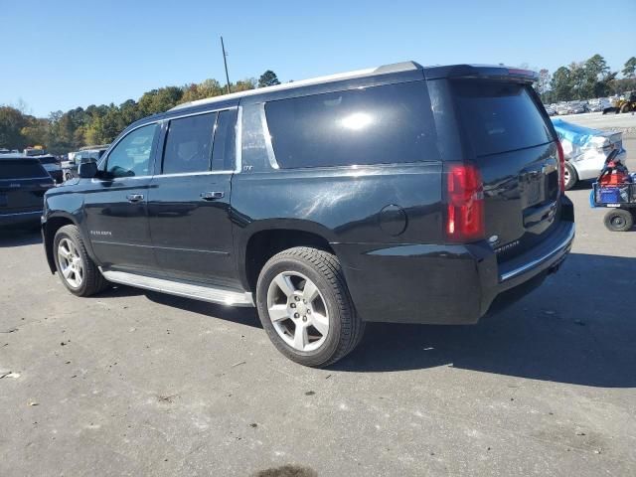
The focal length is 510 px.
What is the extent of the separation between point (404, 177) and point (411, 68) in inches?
27.1

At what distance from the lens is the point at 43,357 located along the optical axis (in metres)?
4.30

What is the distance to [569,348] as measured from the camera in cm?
366

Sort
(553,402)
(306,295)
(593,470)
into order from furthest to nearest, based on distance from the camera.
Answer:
(306,295)
(553,402)
(593,470)

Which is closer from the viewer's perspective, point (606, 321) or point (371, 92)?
point (371, 92)

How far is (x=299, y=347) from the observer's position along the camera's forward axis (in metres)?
3.70

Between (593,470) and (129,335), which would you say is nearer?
(593,470)

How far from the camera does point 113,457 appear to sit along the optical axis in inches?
111

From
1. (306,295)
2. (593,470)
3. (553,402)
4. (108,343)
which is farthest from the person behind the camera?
(108,343)

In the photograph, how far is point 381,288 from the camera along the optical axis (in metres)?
3.20

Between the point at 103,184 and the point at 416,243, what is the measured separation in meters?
3.56

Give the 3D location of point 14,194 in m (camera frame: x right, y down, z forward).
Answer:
(-5.98, -0.87, 10.09)

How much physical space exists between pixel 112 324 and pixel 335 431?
2936mm

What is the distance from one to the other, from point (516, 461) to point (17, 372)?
12.1 ft

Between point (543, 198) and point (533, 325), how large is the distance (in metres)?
1.10

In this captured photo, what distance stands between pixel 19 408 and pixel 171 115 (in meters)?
2.65

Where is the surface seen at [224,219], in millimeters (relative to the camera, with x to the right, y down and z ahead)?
(-725, -150, 3951)

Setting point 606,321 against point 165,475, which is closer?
point 165,475

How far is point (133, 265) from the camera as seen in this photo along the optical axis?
16.7ft

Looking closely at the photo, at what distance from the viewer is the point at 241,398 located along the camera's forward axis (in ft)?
11.0

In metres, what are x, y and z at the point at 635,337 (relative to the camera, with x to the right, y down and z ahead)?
(2.32, 0.72, 3.73)

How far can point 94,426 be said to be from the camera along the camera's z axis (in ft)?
10.4

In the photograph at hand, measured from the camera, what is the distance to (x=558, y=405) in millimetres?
2961
